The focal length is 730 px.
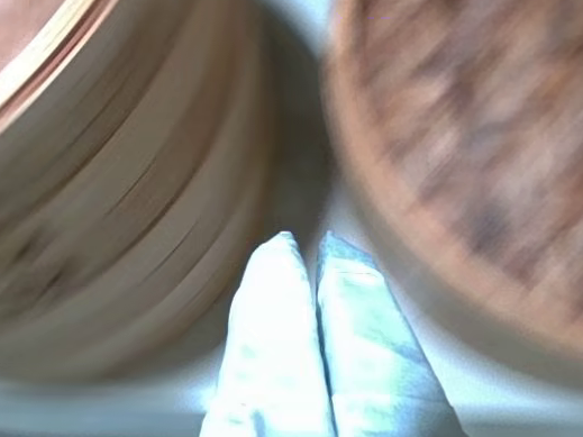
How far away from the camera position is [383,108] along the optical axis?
312 mm

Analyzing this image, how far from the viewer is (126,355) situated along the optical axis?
1.104 feet

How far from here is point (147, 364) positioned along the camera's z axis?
380 mm

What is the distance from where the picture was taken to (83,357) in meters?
0.306
